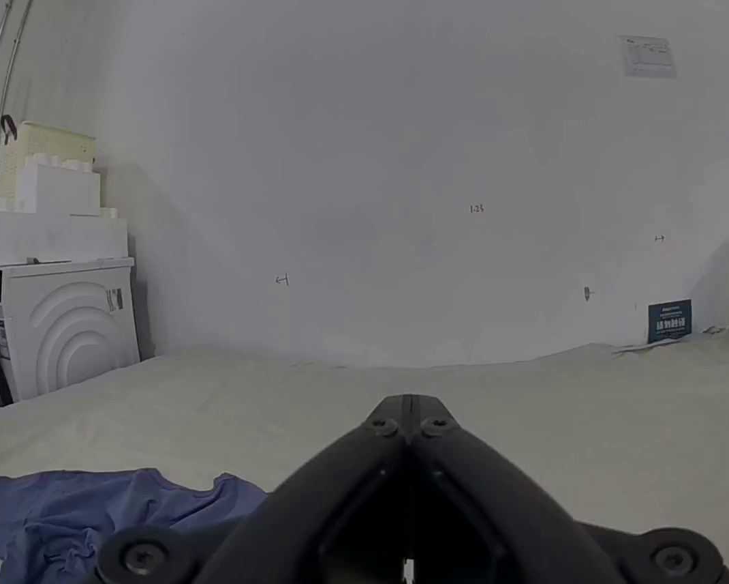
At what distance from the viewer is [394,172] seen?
3.804 feet

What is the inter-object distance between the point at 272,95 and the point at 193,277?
721 millimetres

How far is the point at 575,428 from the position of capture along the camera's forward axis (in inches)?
24.33

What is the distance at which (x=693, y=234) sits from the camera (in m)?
0.96

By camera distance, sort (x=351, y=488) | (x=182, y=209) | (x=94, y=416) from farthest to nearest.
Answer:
1. (x=182, y=209)
2. (x=94, y=416)
3. (x=351, y=488)

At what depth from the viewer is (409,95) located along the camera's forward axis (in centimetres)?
111.3

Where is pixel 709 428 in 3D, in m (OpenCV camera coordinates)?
(0.578, 0.269, 0.467)

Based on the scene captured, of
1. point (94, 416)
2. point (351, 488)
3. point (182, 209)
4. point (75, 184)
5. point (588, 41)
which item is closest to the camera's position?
point (351, 488)

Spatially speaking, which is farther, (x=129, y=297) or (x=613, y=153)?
(x=129, y=297)

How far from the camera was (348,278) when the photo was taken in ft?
4.06

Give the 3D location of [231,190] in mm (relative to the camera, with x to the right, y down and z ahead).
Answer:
(-480, -347, 1297)

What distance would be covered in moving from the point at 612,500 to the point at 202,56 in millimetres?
1769

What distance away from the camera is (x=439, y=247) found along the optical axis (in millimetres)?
1160

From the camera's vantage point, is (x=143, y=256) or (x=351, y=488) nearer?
(x=351, y=488)

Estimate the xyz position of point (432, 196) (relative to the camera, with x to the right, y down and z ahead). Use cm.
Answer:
(20.6, -29.0, 114.4)

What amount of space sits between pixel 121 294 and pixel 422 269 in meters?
1.07

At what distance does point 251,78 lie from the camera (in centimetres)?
122.6

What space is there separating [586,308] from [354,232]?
77.6cm

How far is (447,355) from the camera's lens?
3.913 ft

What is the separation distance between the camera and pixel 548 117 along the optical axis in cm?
102.5

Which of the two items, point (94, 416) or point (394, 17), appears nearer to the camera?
point (94, 416)

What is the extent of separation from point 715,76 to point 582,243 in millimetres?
870

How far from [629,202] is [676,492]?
0.95 meters
